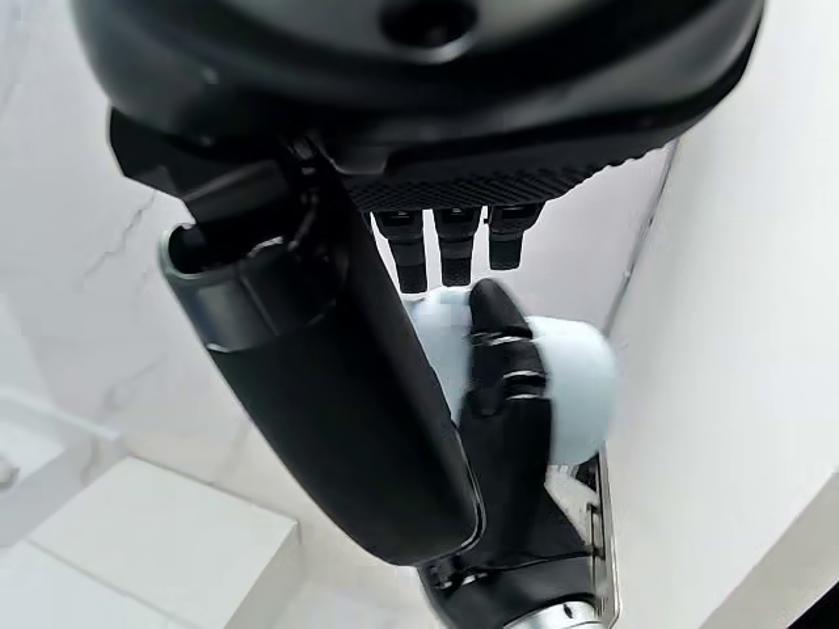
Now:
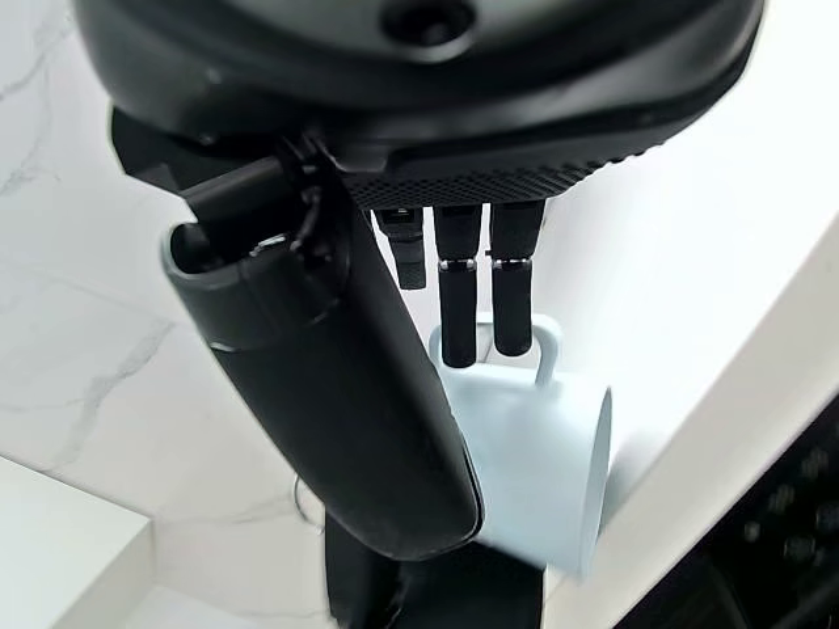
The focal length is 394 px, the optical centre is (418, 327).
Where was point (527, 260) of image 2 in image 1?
moved
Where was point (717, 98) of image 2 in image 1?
on the gripper
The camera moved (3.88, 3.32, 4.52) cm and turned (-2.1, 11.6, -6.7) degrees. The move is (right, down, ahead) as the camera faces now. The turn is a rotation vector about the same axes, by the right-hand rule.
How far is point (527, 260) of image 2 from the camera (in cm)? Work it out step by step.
Same point in image 1: it moved, so can't triangulate
Depth by eye: about 15.8 cm
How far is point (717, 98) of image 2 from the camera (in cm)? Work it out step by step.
Same point in image 1: it moves with the camera, so can't triangulate
Depth by eye: about 5.3 cm
